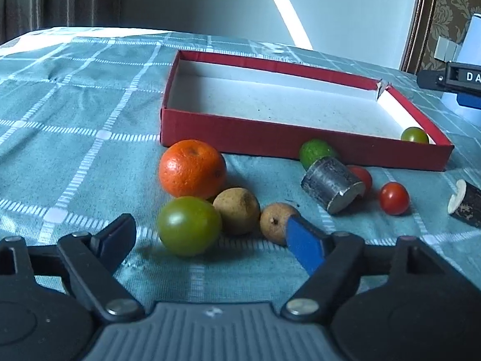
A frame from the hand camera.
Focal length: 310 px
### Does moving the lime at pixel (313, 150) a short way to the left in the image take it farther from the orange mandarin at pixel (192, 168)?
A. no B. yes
A.

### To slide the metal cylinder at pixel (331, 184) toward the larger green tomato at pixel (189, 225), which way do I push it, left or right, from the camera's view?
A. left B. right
A.

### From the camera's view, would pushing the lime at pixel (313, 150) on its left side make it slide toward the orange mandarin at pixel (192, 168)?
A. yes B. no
B.

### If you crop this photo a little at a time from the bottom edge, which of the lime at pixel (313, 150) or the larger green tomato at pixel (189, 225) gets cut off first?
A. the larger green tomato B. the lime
A.

